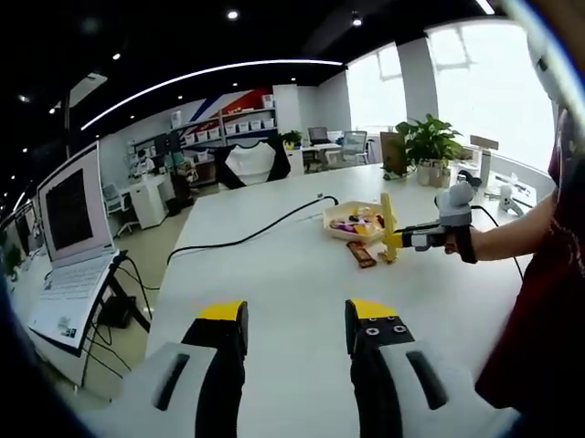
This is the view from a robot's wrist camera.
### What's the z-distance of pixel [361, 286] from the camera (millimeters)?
About 320 millimeters

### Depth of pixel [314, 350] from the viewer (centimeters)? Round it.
About 22 centimeters

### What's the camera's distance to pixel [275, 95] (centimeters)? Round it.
About 425 centimeters

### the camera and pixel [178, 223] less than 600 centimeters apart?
Yes

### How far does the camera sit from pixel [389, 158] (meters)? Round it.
About 1.03 meters

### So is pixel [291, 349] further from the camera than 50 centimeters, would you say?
No

